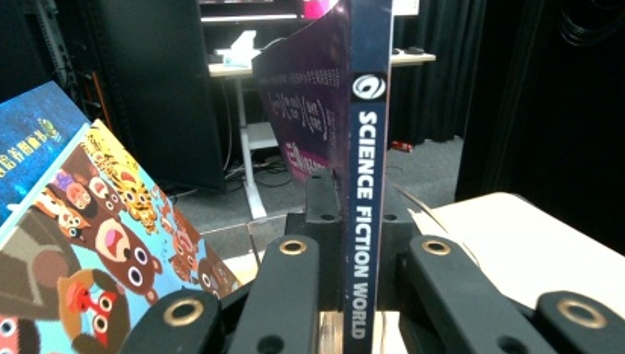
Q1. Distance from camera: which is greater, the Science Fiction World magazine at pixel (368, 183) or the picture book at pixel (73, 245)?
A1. The picture book.

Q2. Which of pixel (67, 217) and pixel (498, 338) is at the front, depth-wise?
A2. Pixel (498, 338).

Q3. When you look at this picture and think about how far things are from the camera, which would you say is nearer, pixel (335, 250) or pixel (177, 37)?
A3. Pixel (335, 250).

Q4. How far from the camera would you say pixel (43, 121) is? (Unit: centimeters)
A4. Roughly 19.7 centimetres.

